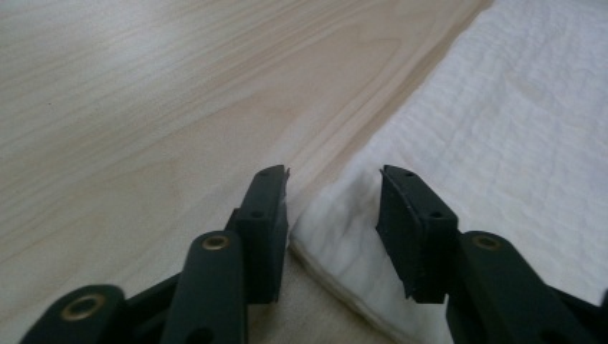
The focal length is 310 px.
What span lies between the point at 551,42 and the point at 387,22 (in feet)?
0.361

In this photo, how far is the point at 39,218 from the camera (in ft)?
0.337

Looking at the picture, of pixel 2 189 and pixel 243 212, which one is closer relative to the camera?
pixel 243 212

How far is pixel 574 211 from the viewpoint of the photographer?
11.9 centimetres

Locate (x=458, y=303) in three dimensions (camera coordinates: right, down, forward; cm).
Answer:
(3.2, 2.8, 6.5)

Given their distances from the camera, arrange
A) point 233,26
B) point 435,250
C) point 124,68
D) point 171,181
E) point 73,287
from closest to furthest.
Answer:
point 435,250 < point 73,287 < point 171,181 < point 124,68 < point 233,26

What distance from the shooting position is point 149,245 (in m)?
0.104

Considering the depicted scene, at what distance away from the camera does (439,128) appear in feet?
0.437

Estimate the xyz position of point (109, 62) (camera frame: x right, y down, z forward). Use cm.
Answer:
(-8.7, -4.9, 13.7)

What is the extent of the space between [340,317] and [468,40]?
17.2 centimetres

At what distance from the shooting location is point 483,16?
19.8 cm

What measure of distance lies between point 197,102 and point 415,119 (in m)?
0.095

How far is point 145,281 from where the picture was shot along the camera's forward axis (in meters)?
0.099

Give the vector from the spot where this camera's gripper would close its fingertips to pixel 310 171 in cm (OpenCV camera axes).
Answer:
(-0.7, -0.8, 1.2)

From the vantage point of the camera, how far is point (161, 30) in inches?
5.94

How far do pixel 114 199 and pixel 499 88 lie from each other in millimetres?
188

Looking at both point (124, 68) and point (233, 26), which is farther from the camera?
point (233, 26)

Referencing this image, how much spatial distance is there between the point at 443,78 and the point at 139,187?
0.152m

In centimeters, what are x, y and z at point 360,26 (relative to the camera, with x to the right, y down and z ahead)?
(3.2, -8.2, 17.4)

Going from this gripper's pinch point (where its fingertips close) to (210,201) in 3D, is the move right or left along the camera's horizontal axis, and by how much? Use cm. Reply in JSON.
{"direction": "left", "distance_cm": 4.4}

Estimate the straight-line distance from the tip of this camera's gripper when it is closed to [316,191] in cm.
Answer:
0.9

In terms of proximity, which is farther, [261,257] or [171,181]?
[171,181]

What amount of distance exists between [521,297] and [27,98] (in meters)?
0.171

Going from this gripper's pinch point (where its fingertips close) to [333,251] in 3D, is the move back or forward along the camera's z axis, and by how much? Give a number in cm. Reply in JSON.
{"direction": "back", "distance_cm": 2.3}

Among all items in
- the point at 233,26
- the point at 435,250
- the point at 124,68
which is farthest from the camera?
the point at 233,26

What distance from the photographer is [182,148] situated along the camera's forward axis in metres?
0.122

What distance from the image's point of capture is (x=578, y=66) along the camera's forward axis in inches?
7.36
